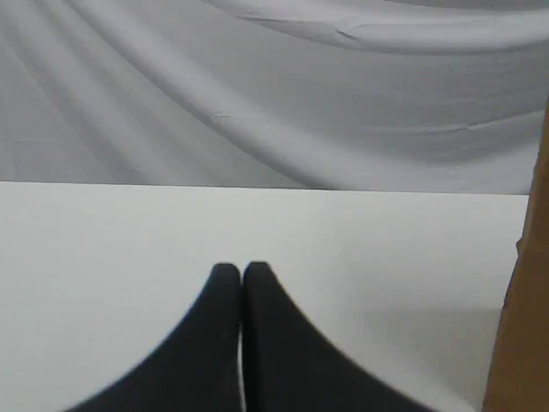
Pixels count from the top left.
How much distance separates the camera from the point at [79, 359]? A rough figure will do.
I'd estimate 42 centimeters.
How far off is the point at [385, 250] from whoever took this picture? A rough figure will do.
The camera is 60 centimeters from the point at [385, 250].
Depth-wise, how much farther is the point at [488, 142] than the point at [86, 224]? A rough figure will do.
Around 78 centimeters, I think.
Given 60 centimeters, is the point at [449, 78] nearer the camera than that? (yes/no)
no
Tell me the distance between the camera and the point at [470, 377]. A rough figure will do.
I'd say 43 centimeters.
Guess how far the point at [159, 117] is from the lens. A rough figure will do.
Roughly 129 centimeters.
